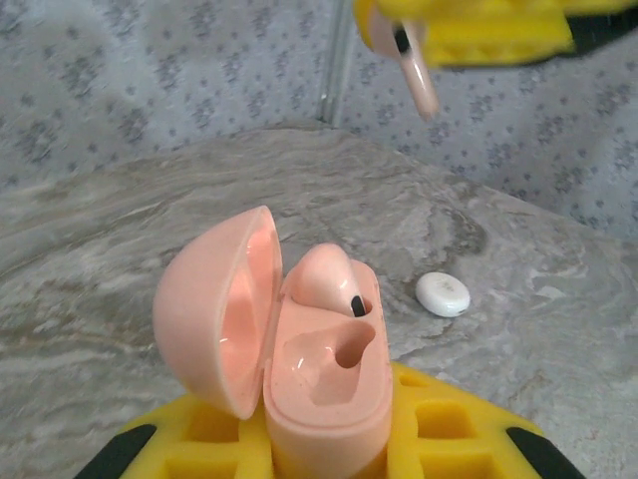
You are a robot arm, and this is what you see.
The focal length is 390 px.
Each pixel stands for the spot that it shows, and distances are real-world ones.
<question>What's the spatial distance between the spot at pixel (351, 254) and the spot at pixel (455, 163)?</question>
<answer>16.6 inches</answer>
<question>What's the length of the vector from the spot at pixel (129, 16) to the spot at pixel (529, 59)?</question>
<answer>19.2 inches</answer>
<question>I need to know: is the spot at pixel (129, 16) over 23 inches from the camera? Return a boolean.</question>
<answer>false</answer>
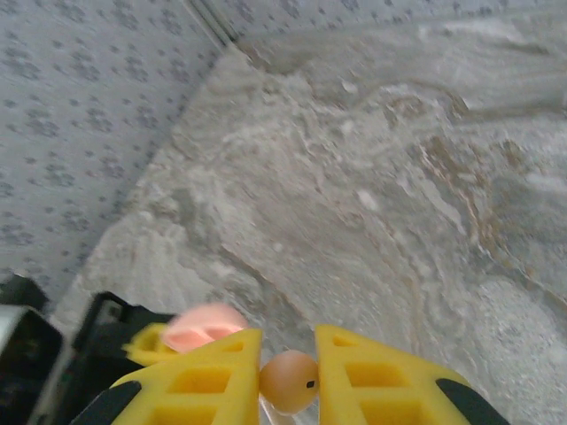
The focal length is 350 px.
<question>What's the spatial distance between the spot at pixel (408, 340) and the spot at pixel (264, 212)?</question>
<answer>8.8 inches</answer>
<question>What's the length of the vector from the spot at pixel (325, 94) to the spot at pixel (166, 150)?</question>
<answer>12.3 inches</answer>
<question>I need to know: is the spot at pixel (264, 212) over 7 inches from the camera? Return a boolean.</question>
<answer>true</answer>
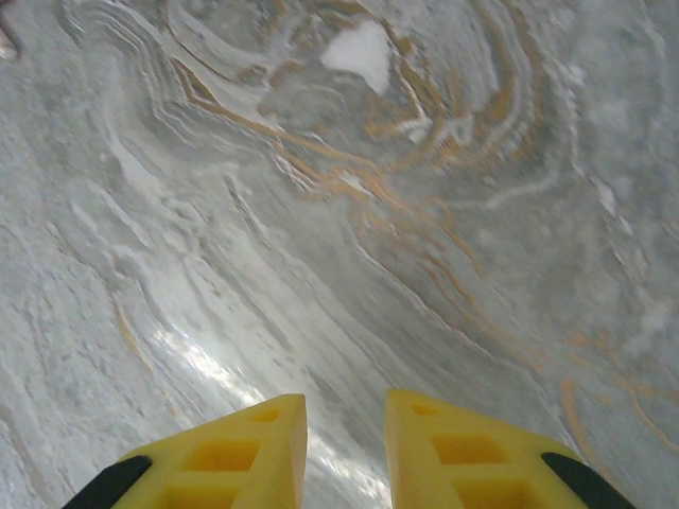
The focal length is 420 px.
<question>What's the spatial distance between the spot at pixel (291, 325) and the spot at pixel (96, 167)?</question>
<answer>3.3 inches</answer>
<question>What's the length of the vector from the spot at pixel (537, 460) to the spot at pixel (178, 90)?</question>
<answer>5.3 inches</answer>
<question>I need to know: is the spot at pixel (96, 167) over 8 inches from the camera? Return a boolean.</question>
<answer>false</answer>
